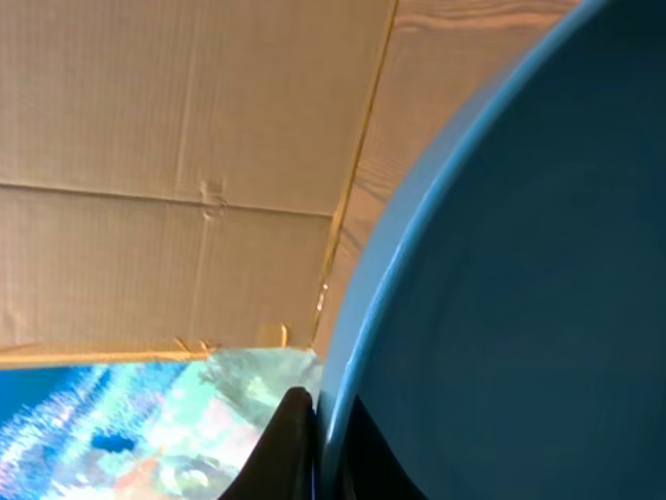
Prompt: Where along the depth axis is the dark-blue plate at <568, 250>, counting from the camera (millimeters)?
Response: Approximately 127 mm.

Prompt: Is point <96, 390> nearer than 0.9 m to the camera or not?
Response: Yes.

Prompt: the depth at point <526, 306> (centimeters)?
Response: It's roughly 12.8 cm from the lens.

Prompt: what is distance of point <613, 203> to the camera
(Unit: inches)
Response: Roughly 5.0 in.

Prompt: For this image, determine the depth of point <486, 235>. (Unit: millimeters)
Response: Its depth is about 116 mm.

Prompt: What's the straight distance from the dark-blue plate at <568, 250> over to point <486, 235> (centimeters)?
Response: My estimate is 2.9 cm.

